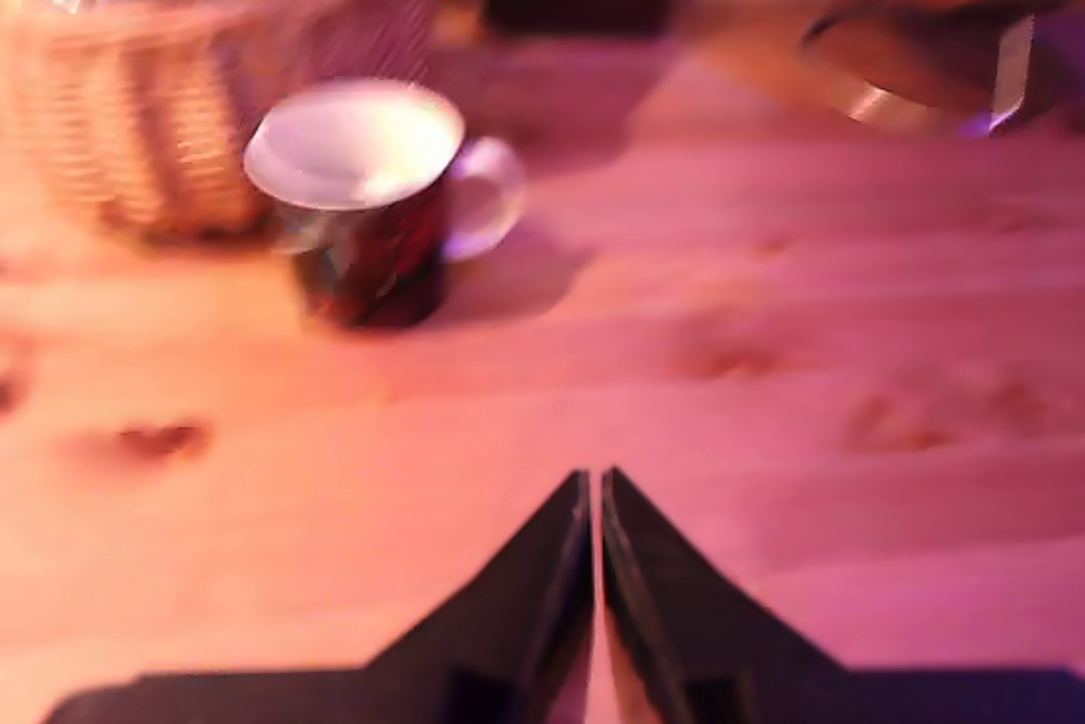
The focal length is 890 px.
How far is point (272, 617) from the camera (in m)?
0.292
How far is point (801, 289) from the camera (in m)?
0.438
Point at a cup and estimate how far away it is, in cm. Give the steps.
Position in the image: (367, 215)
Opposite edges: (279, 106), (447, 264)
Span in the image = √((447 − 279)² + (264 − 106)²) = 231 px
Real span ≈ 9.8 cm
Distance = focal length × real span ÷ span in the image = 890 × 9.8 ÷ 231 = 37.8 cm
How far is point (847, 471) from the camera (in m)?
0.353
